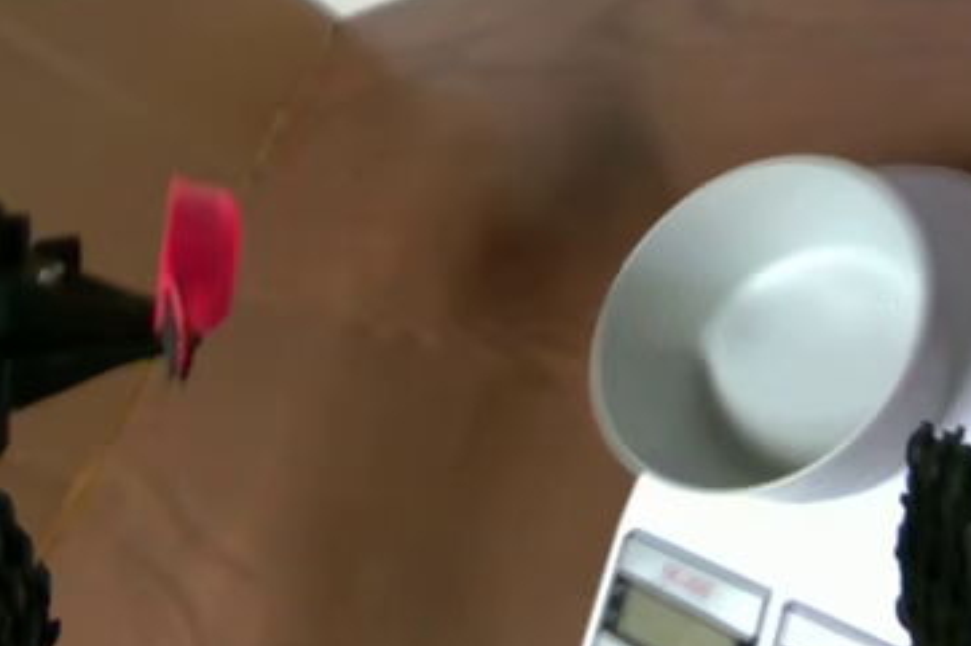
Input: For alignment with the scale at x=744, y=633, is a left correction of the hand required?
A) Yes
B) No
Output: B) No
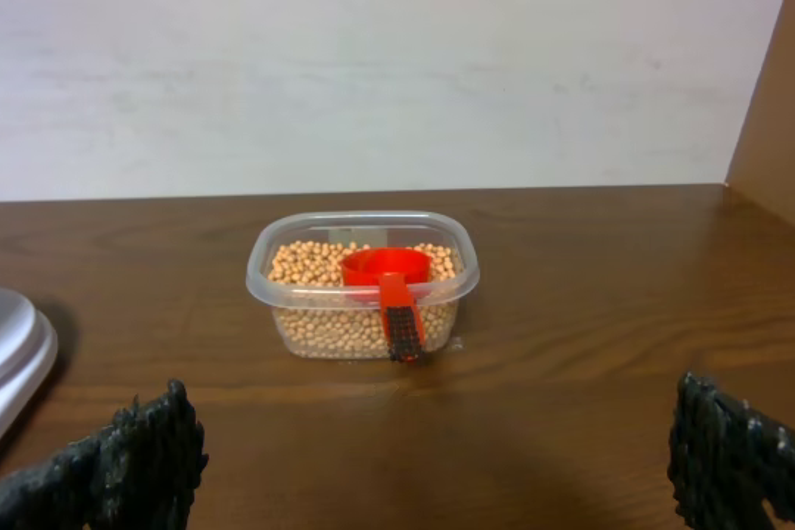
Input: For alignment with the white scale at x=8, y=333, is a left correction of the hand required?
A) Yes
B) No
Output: A) Yes
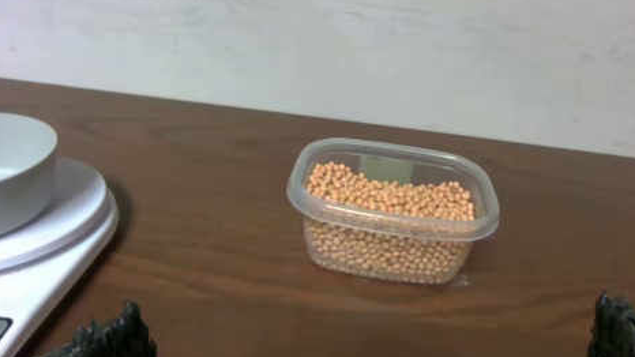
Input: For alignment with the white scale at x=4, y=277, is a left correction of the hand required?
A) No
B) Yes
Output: B) Yes
